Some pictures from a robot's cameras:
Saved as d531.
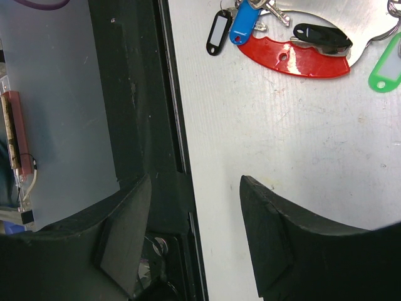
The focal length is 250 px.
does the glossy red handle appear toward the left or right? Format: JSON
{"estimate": "right"}

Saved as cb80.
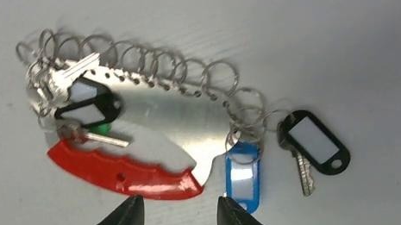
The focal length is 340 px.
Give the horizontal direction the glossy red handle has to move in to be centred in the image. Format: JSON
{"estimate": "right"}

